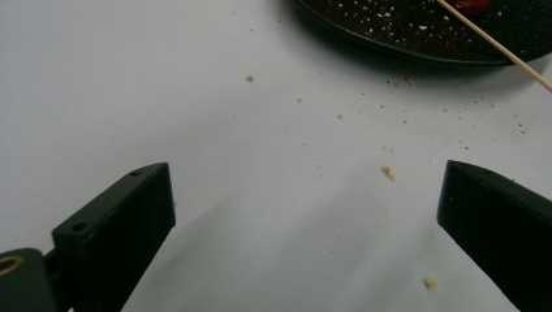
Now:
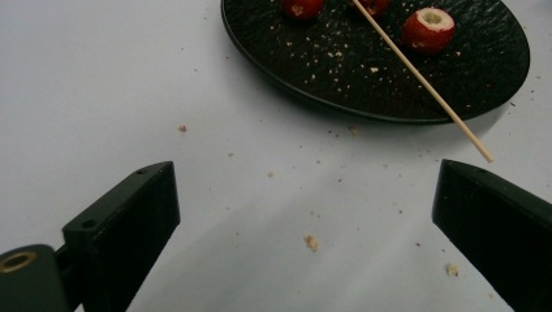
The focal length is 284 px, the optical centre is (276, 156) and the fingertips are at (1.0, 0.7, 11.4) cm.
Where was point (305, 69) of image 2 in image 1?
[360, 25]
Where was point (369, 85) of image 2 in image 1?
[421, 39]
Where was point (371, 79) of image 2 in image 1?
[422, 35]
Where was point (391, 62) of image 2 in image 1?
[436, 22]
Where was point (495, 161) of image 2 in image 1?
[548, 106]
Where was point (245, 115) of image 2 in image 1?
[306, 67]
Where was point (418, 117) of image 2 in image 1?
[477, 60]
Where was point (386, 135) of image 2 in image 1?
[440, 85]
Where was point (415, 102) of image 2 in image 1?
[470, 50]
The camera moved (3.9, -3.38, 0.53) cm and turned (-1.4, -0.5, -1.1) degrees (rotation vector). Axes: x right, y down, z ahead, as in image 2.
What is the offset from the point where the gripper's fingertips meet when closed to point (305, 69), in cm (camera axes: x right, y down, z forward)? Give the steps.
Same point in image 1: (360, 25)
Lens distortion: small
Corrected for the turn = (360, 25) rotated by (1.4, 0.5, 1.1) degrees = (366, 18)
Disparity in x = 366 - 305 = 61 px
Pixels from centre = 366 - 276 = 90 px
Depth = (focal length * move right - pixels from centre * move ahead) / disparity = (284 * 3.9 - 90 * 0.53) / 61 = (1107.6 - 47.7) / 61 = 1059.9 / 61 = 17.4 cm
Right of the camera = (x - centre x) * depth / focal length = (305 - 276) * 17.4 / 284 = 1.8 cm
Down from the camera = (y - centre y) * depth / focal length = (69 - 156) * 17.4 / 284 = -5.3 cm
Offset = (right, down, depth) - fingertips = (1.8, -5.3, 17.4) - (1.0, 0.7, 11.4) = (0.8, -6.0, 6.0) cm
Between the fingers? no
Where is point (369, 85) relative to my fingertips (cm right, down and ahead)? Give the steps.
Same point in image 1: (421, 39)
Lens distortion: small
Corrected for the turn = (421, 39) rotated by (1.4, 0.5, 1.1) degrees = (428, 33)
Disparity in x = 428 - 369 = 59 px
Pixels from centre = 428 - 276 = 152 px
Depth = (focal length * move right - pixels from centre * move ahead) / disparity = (284 * 3.9 - 152 * 0.53) / 59 = (1107.6 - 80.56) / 59 = 1027.04 / 59 = 17.4 cm
Right of the camera = (x - centre x) * depth / focal length = (369 - 276) * 17.4 / 284 = 5.7 cm
Down from the camera = (y - centre y) * depth / focal length = (85 - 156) * 17.4 / 284 = -4.3 cm
Offset = (right, down, depth) - fingertips = (5.7, -4.3, 17.4) - (1.0, 0.7, 11.4) = (4.7, -5.0, 6.0) cm
Between the fingers? no
